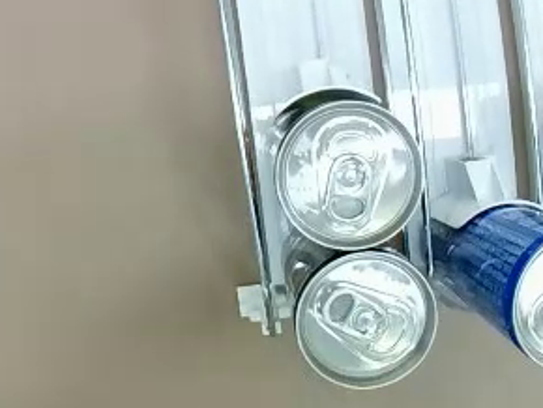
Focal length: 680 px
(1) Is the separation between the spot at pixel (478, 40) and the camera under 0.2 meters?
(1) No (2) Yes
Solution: 1
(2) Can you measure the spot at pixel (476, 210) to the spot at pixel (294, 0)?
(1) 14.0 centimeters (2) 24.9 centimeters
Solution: 1
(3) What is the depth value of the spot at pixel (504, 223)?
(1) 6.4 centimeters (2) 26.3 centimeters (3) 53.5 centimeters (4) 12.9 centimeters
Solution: 2
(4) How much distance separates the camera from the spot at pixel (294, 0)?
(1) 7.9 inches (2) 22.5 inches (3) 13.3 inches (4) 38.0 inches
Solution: 3
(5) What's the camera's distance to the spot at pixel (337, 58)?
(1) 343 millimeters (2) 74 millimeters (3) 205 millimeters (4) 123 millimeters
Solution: 1
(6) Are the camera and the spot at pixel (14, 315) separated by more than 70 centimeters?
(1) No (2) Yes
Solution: 1
